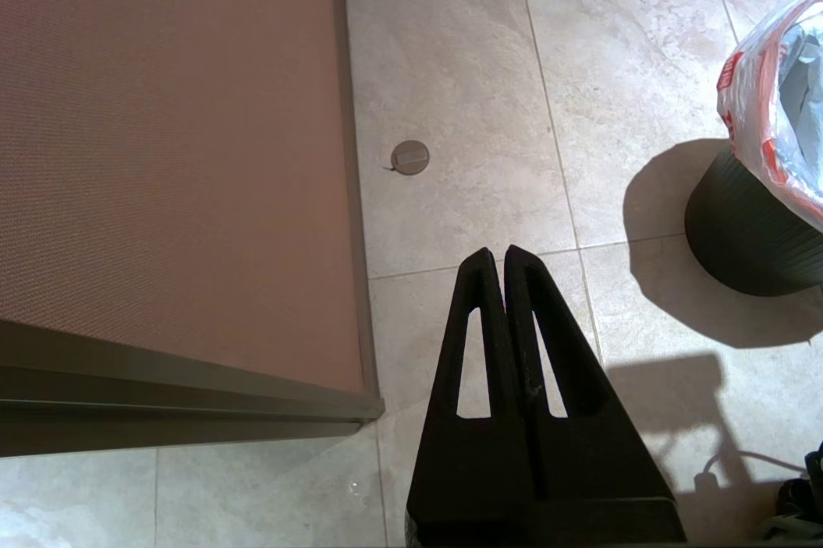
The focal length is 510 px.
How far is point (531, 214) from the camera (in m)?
0.74
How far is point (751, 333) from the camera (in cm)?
66.4
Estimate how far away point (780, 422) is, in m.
0.63
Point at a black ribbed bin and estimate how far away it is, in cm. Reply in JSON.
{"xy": [750, 242], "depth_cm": 59.1}
